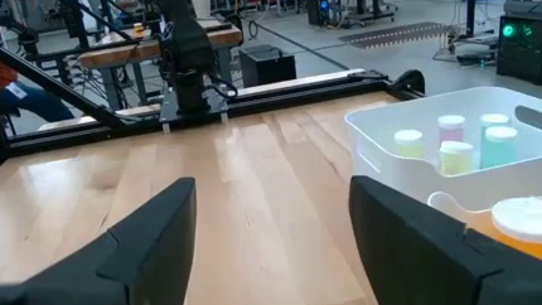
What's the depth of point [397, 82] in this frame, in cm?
Somewhere near 71.8 centimetres.

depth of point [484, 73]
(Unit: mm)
Close to 3000 millimetres.

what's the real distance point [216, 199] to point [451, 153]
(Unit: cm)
23.9 centimetres

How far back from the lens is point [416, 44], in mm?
The depth is 3882 millimetres.

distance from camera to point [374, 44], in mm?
Maybe 3968 millimetres.

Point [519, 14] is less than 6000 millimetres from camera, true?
yes

